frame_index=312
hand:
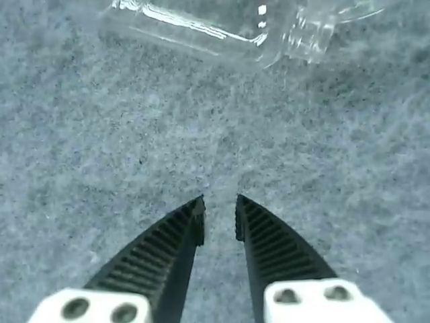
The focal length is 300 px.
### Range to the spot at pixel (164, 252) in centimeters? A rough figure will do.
10

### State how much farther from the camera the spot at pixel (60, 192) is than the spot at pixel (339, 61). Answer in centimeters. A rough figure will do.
3

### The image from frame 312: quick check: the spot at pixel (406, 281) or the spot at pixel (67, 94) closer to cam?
spot at pixel (406, 281)

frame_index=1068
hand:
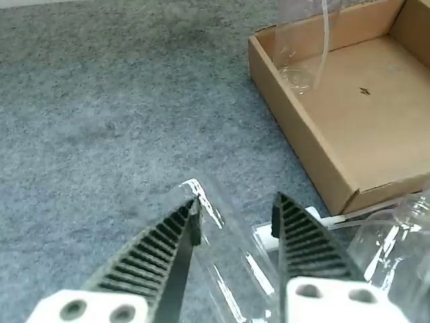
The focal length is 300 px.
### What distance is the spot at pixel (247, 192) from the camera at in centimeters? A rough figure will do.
22

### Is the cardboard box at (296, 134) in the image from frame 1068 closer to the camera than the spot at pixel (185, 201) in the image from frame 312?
No

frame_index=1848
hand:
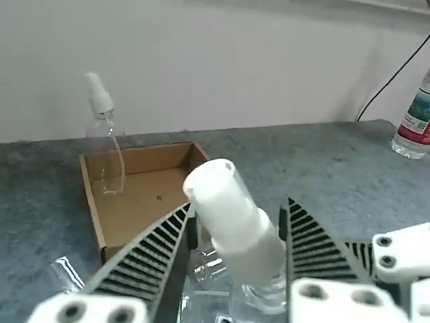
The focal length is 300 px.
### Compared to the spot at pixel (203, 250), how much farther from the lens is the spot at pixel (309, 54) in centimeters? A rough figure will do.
25

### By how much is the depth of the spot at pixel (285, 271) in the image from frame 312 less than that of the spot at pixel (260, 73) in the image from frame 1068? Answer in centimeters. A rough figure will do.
17

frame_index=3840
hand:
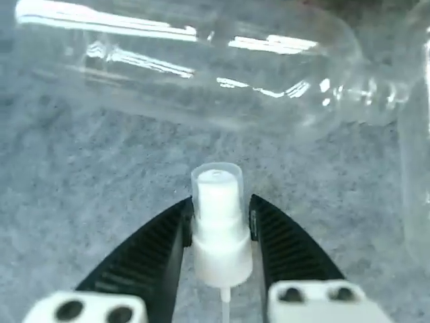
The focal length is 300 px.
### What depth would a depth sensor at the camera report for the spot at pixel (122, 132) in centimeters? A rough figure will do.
13

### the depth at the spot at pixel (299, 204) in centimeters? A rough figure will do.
14

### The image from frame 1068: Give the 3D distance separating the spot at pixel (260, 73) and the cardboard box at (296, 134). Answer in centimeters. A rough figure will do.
7

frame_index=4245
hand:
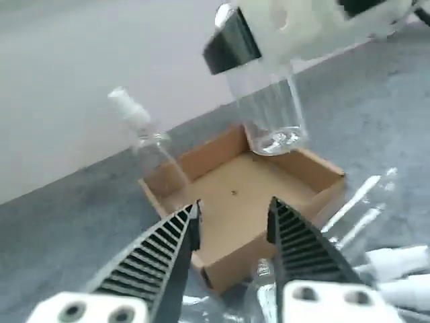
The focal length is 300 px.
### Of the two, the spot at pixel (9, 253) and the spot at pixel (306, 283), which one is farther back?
spot at pixel (9, 253)

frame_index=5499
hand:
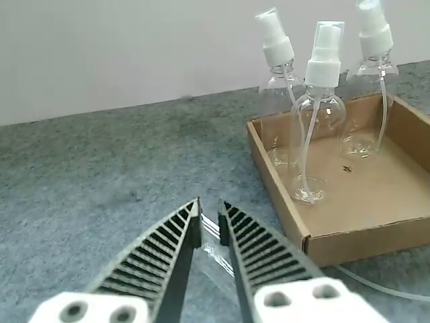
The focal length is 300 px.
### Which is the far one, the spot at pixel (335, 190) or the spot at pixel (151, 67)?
spot at pixel (151, 67)

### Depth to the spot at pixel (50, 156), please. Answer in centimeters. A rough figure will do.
38

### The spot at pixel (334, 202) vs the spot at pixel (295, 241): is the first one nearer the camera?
No

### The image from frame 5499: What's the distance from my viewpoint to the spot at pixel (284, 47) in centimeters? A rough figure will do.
24

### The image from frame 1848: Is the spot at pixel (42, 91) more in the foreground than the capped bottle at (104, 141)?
No

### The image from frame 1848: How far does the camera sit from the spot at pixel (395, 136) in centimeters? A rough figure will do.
59

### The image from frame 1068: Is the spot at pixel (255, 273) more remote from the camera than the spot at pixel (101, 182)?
No

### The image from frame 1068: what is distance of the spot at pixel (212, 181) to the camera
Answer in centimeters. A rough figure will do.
23

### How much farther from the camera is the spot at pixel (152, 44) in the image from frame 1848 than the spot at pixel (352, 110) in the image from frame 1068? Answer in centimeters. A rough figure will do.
19

